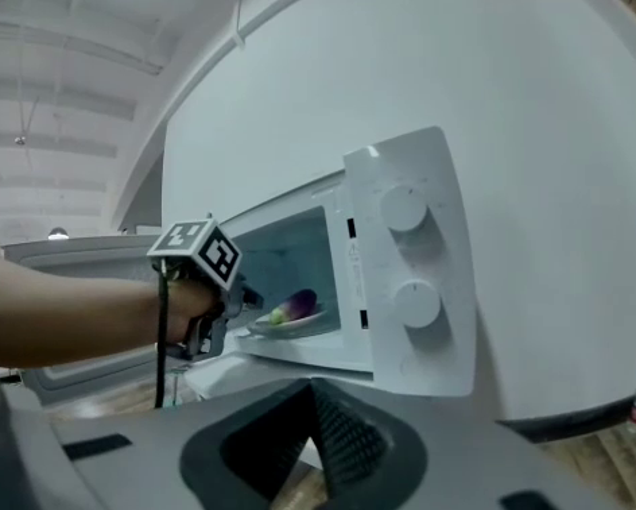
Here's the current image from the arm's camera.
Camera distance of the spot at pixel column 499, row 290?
The spot at pixel column 499, row 290 sits about 38.2 centimetres away.

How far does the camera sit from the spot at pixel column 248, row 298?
Maybe 28.9 centimetres.

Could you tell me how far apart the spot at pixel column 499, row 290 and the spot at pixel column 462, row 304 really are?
Roughly 39.8 centimetres.

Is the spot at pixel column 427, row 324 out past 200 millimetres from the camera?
no

